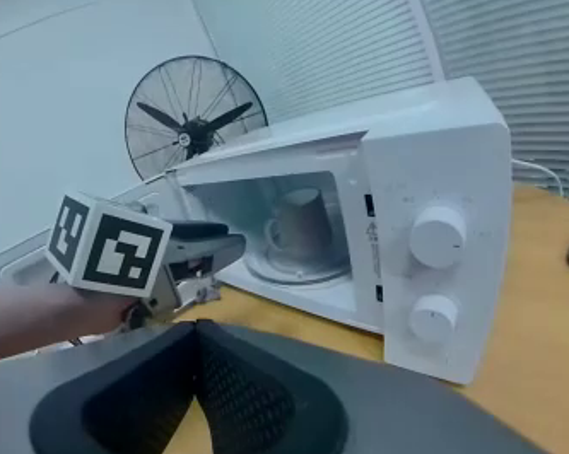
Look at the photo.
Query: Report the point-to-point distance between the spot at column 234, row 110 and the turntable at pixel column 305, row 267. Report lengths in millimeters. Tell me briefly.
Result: approx 909 mm
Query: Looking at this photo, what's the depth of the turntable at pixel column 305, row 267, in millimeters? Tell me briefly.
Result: About 431 mm from the camera.
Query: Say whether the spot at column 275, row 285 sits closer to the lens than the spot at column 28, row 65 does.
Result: yes
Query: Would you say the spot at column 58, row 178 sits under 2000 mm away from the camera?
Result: yes
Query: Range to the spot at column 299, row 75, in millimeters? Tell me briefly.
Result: Depth: 982 mm.
